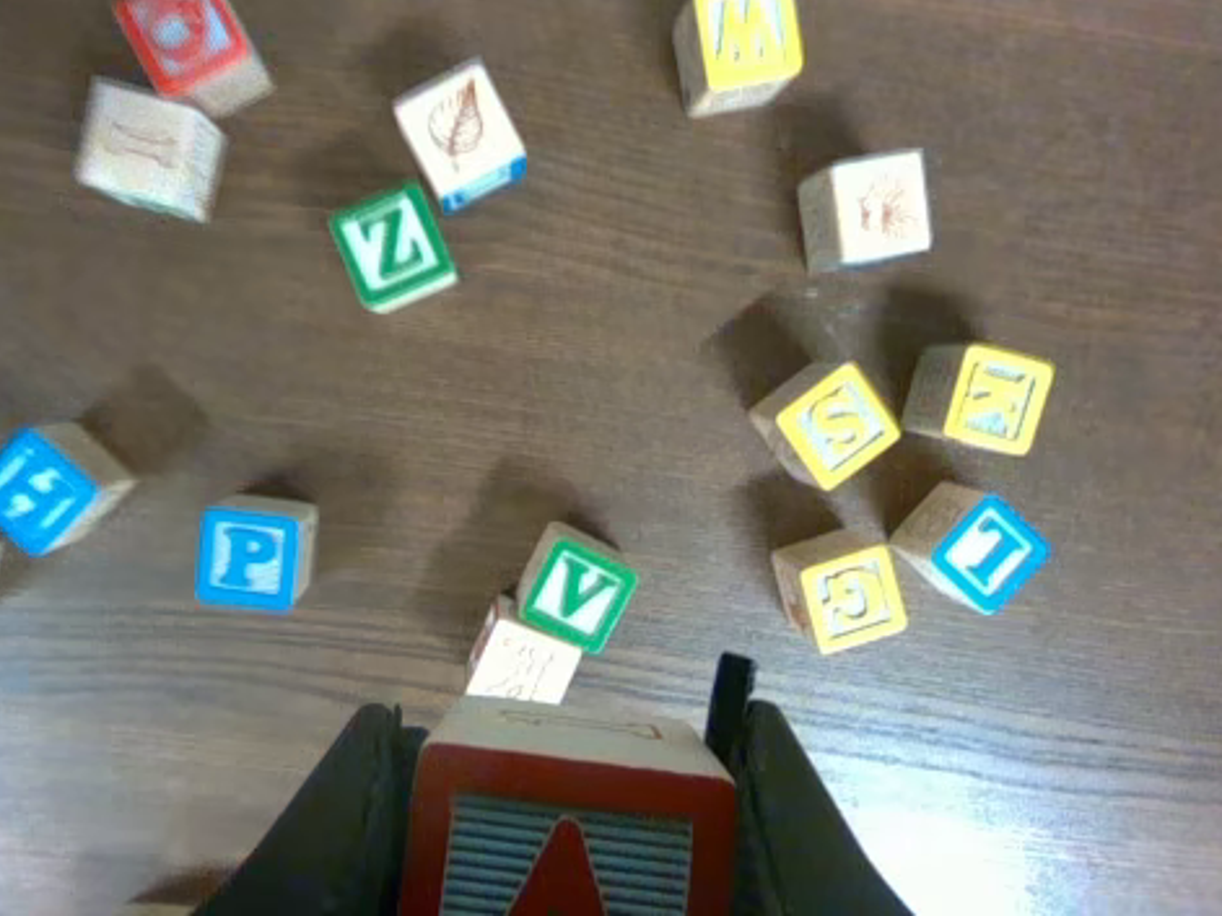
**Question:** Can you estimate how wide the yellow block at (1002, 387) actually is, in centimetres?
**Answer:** about 3.0 cm

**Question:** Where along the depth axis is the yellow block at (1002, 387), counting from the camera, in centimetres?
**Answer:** about 27.1 cm

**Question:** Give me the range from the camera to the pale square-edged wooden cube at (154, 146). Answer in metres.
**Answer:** about 0.254 m

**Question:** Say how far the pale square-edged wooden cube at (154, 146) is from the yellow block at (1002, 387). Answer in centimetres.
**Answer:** about 27.7 cm

